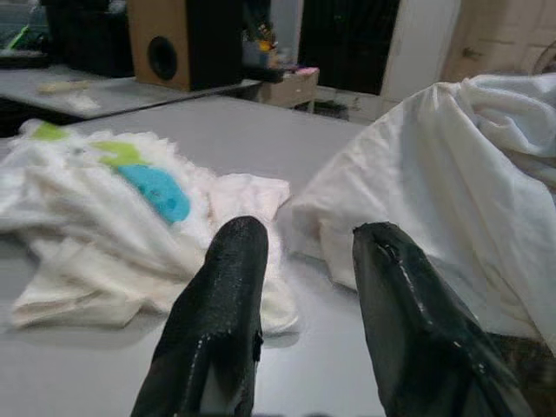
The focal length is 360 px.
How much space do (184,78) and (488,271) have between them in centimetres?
95.0

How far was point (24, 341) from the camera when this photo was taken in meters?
0.25

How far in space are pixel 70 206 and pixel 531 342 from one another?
380 mm

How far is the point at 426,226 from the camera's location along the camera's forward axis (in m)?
0.29

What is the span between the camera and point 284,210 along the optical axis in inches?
15.88

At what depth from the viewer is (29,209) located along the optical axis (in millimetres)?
293

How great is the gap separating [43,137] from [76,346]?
35.5 cm

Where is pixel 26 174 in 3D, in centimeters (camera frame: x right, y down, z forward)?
(-22.8, -3.3, 31.7)

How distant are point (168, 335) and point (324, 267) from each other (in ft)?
1.00

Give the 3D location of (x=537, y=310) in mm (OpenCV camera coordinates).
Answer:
(174, 67, 236)

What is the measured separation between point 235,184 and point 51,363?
0.954ft

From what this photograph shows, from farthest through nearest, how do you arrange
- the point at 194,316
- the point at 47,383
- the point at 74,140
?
the point at 74,140 → the point at 47,383 → the point at 194,316

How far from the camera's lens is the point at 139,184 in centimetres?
33.1

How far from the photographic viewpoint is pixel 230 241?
0.271 ft

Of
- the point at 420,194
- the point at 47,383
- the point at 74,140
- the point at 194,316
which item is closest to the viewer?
the point at 194,316

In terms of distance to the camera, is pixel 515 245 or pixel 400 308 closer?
pixel 400 308

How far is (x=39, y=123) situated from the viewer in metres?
0.52

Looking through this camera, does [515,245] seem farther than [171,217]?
No

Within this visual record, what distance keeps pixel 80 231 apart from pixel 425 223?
0.29 meters

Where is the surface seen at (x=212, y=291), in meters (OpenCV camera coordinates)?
(-0.012, 0.015, 0.065)

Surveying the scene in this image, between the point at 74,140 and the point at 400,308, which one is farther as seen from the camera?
the point at 74,140

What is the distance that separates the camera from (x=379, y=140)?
33.6cm

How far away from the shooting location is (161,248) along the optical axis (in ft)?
0.99
